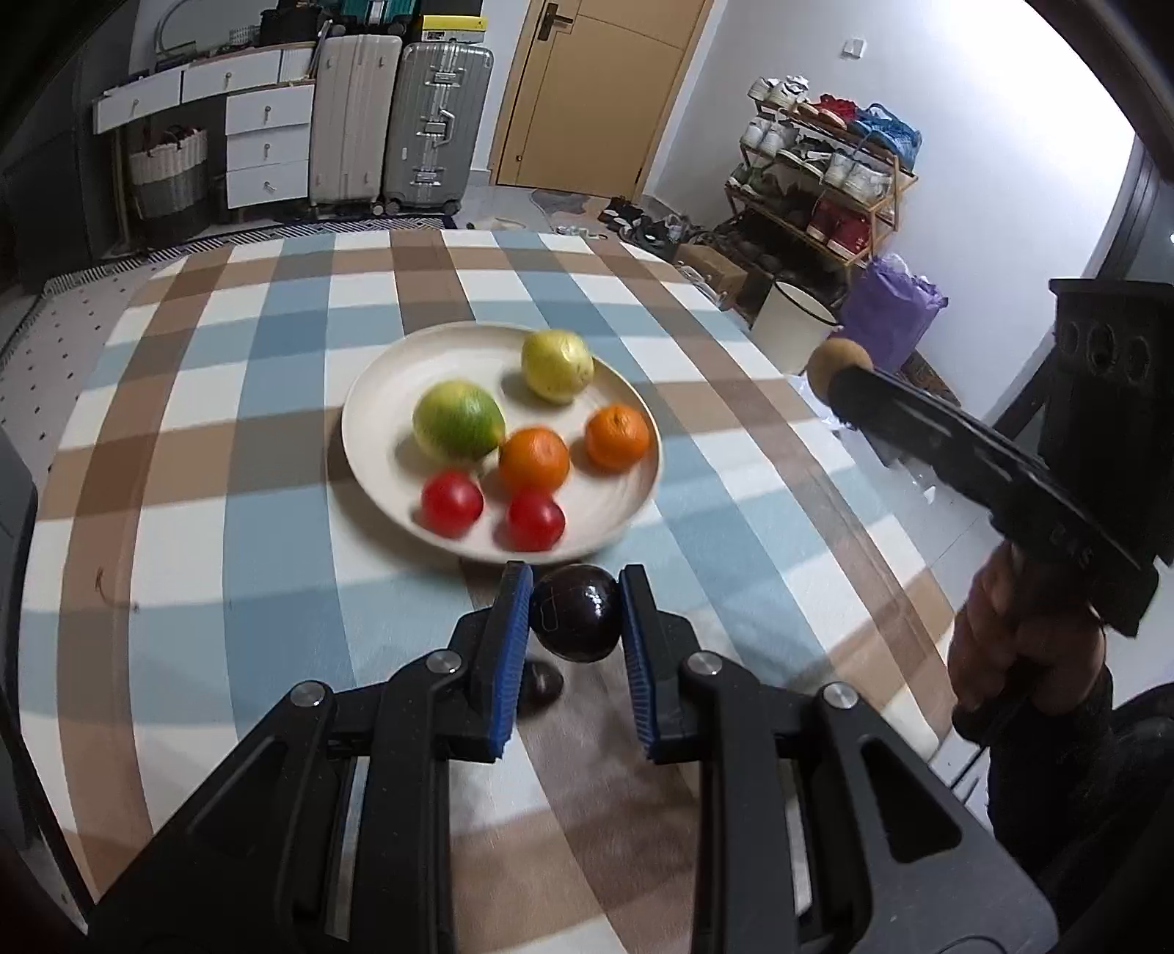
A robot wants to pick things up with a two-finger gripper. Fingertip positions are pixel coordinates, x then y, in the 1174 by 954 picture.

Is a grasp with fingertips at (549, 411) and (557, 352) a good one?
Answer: Yes

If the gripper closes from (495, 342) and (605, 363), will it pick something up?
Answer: No

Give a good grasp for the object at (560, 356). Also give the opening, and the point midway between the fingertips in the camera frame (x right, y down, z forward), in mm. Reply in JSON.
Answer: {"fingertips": [[497, 365], [608, 388]], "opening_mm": 80, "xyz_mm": [-15, -58, 314]}

